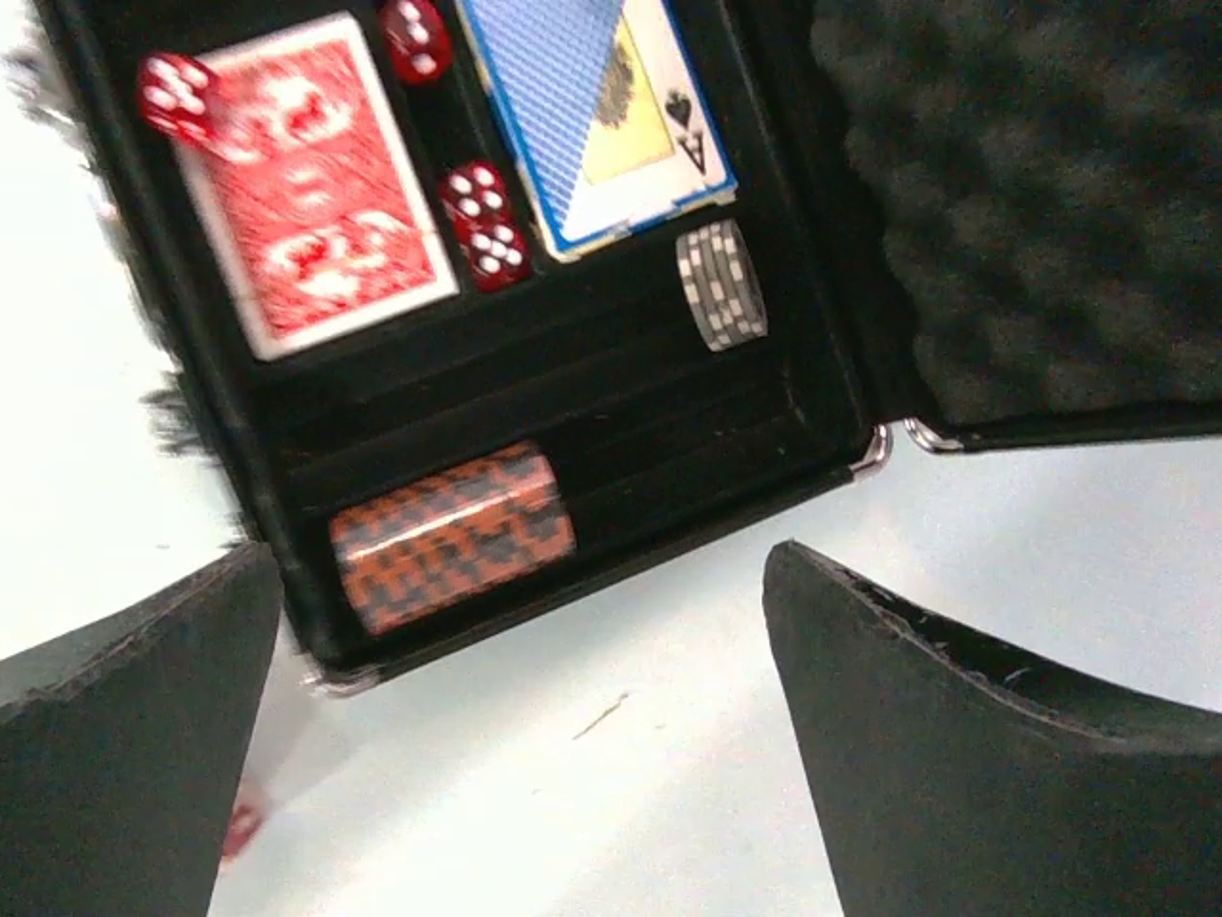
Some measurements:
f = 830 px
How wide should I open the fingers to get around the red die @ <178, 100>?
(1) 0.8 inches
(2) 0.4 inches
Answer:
(1)
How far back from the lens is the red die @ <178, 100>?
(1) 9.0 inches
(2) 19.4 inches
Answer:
(1)
